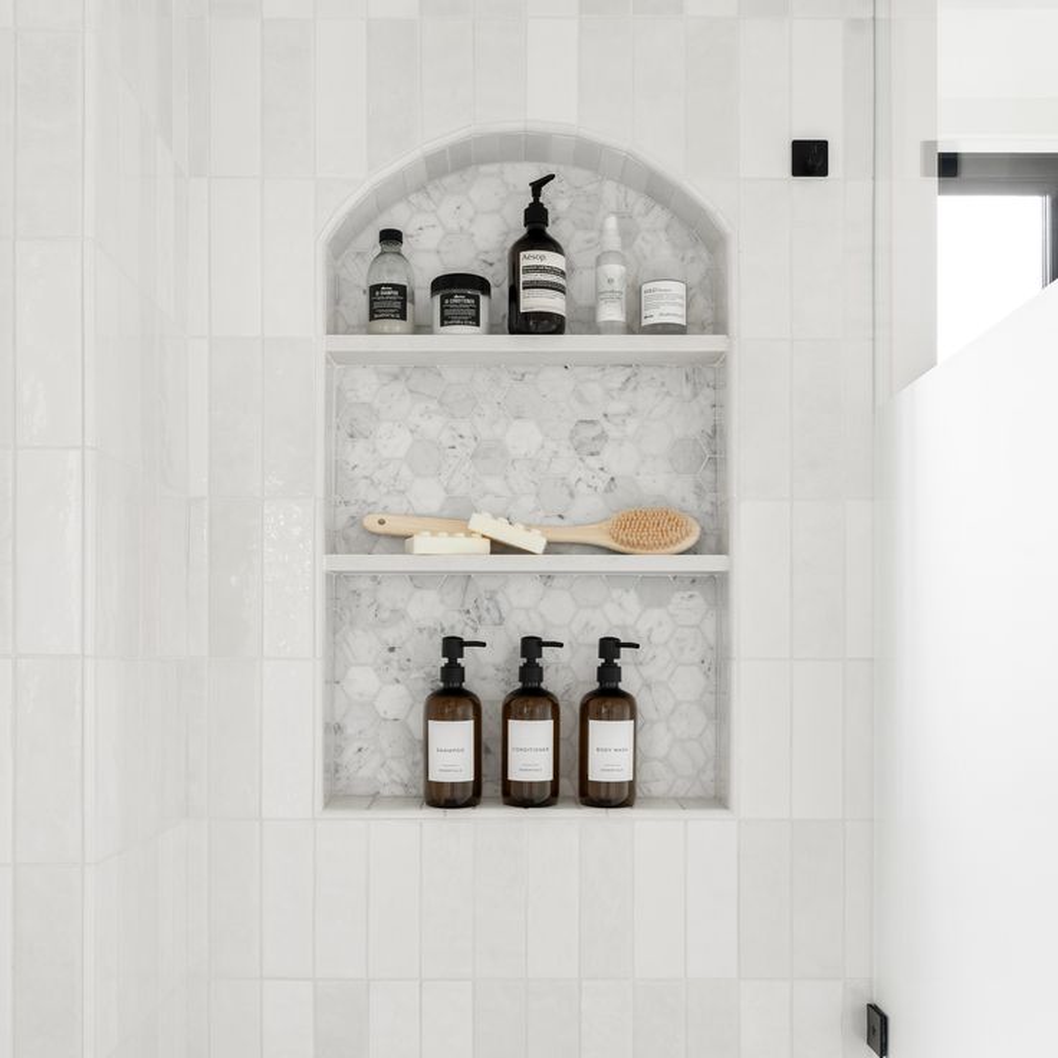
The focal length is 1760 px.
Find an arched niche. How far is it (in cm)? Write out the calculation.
Pixel: (488, 217)
Edge pixels: (332, 223), (723, 223)
Apparent size = 723 - 332 = 391 px
Physical size ~ 50.4 cm
Distance from the camera = focal length * physical size / apparent size = 1760 * 50.4 / 391 = 226.9 cm
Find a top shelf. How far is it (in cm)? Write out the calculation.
Pixel: (528, 351)
Edge pixels: (327, 351), (726, 351)
Apparent size = 726 - 327 = 399 px
Physical size ~ 49.3 cm
Distance from the camera = focal length * physical size / apparent size = 1760 * 49.3 / 399 = 217.5 cm
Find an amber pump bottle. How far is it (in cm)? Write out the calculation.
Pixel: (453, 735)
Edge pixels: (452, 807), (454, 636)
Apparent size = sqrt((454 - 452)**2 + (807 - 636)**2) = 171 px
Physical size ~ 21.1 cm
Distance from the camera = focal length * physical size / apparent size = 1760 * 21.1 / 171 = 217.2 cm
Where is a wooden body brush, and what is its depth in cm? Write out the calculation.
Pixel: (600, 534)
Edge pixels: (364, 525), (700, 534)
Apparent size = sqrt((700 - 364)**2 + (534 - 525)**2) = 336 px
Physical size ~ 42.2 cm
Distance from the camera = focal length * physical size / apparent size = 1760 * 42.2 / 336 = 221.0 cm
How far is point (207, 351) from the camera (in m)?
2.175
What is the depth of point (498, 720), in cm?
224.6
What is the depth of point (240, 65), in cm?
218.5
